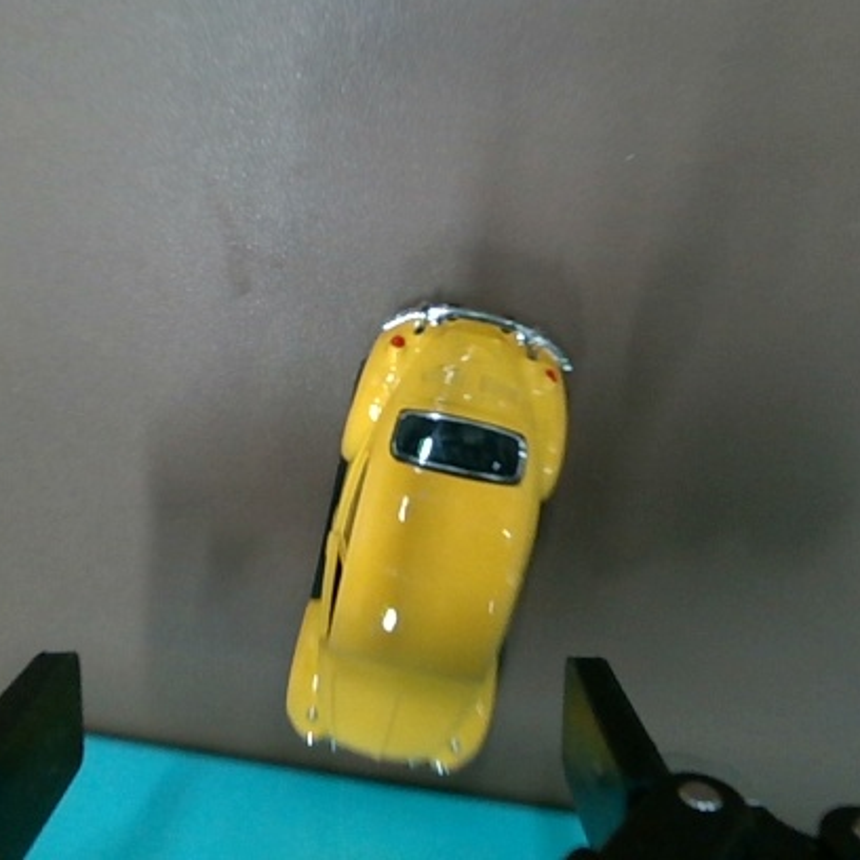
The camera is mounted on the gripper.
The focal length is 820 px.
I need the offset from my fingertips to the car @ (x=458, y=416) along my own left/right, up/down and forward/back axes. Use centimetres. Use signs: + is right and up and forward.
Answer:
(2.5, 5.4, -1.0)
